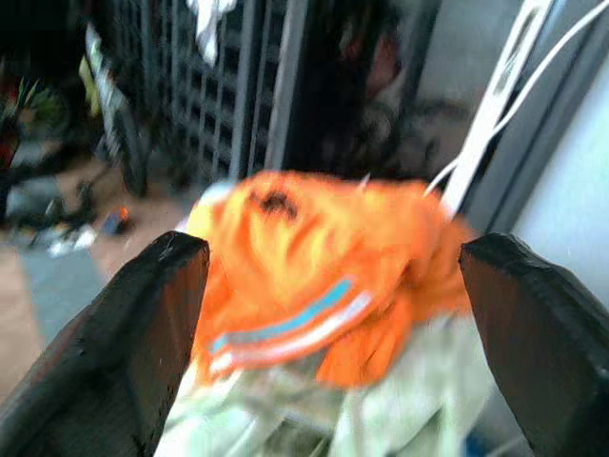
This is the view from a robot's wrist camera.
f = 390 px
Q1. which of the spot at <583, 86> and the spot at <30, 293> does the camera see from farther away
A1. the spot at <30, 293>

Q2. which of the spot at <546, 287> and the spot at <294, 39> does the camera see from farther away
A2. the spot at <294, 39>

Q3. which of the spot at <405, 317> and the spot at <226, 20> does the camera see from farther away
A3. the spot at <226, 20>

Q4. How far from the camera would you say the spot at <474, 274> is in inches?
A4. About 4.0 in from the camera.

